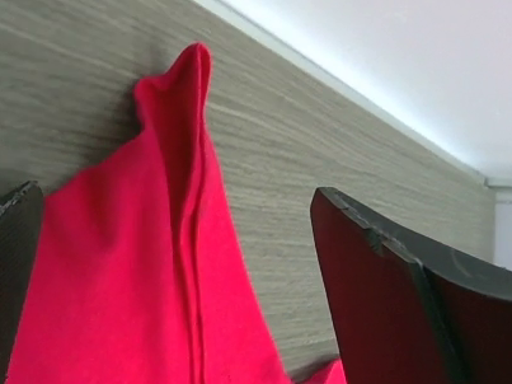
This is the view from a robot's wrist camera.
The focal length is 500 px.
How far off is the cloth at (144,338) from the hand's fingertips?
Answer: 61 millimeters.
